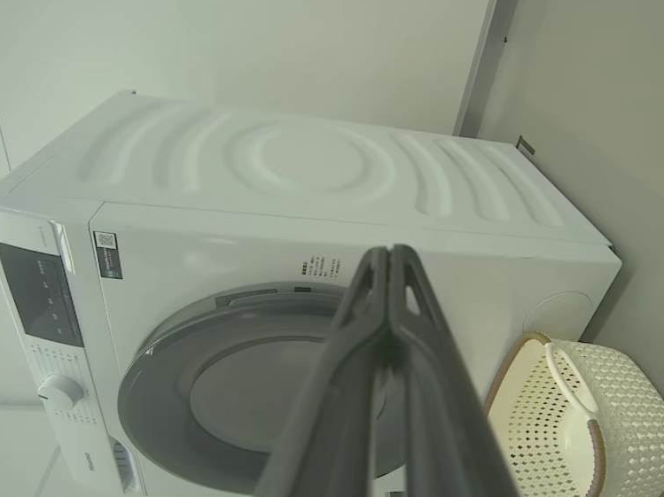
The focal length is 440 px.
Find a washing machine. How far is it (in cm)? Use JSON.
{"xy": [183, 227], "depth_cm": 49.7}
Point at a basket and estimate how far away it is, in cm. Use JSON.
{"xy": [609, 432], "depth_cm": 47.8}
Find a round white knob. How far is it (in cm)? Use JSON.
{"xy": [61, 392], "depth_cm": 59.4}
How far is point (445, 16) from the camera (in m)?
1.042
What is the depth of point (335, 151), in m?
0.700
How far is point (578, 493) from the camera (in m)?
0.668
